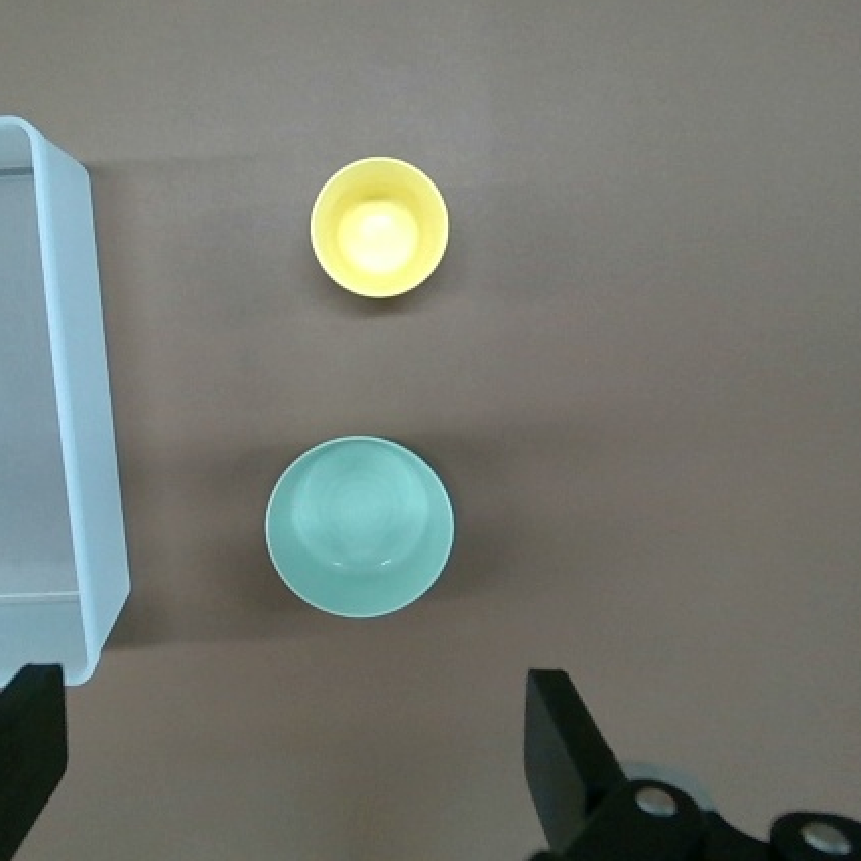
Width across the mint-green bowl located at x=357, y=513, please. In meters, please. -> Something like 0.122 m.
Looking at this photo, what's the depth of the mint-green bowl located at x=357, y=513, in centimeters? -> About 54.5 cm.
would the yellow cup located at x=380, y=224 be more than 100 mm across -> no
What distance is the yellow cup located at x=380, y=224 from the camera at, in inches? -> The depth is 20.0 in.
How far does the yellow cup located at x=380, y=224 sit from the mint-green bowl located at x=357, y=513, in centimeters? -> My estimate is 19.7 cm.
